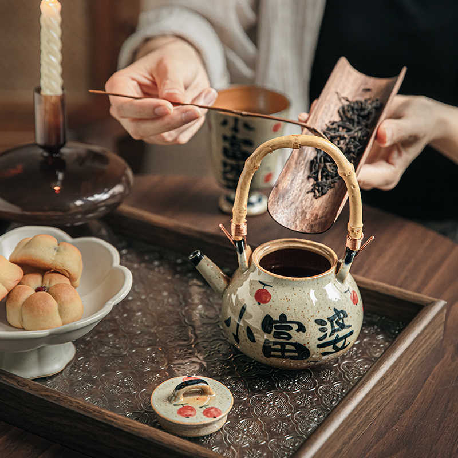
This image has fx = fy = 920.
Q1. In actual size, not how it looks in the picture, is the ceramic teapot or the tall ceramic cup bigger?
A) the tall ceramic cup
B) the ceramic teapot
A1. B

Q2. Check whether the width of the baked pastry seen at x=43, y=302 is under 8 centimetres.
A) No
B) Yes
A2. B

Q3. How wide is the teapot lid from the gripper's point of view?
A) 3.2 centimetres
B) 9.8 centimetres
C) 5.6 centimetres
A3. C

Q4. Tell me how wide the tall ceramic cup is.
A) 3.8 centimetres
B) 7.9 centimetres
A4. B

